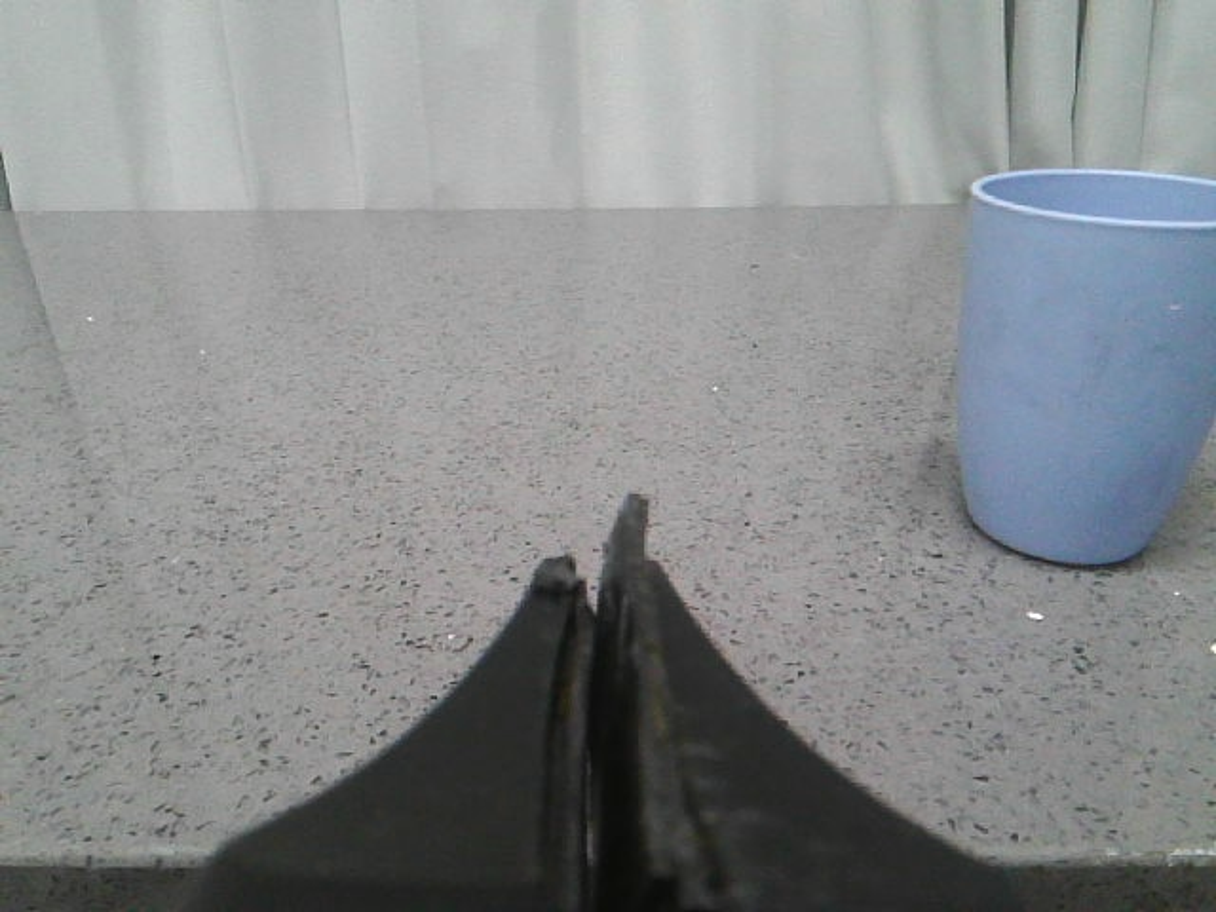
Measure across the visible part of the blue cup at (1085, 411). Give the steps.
Actual size ≈ 12.1 cm
Edge pixels: (1085, 170), (1085, 565)
Size in pixels = 565 - 170 = 395 px
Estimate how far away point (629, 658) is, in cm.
9.3
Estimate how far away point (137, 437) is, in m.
0.37
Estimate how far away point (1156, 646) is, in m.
0.24
